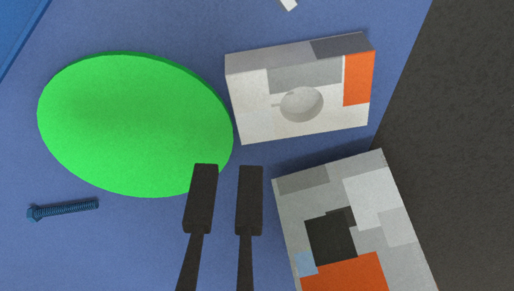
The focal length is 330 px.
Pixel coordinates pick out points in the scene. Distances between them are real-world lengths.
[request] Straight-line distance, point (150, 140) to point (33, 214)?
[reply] 98 mm.
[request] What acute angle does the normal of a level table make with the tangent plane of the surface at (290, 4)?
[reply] 89 deg.
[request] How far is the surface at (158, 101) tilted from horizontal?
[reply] 0 deg.
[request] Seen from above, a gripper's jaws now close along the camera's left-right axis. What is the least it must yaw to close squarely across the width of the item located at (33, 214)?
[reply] 87 deg.
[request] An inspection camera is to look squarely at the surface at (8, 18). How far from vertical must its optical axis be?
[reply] 0 deg.
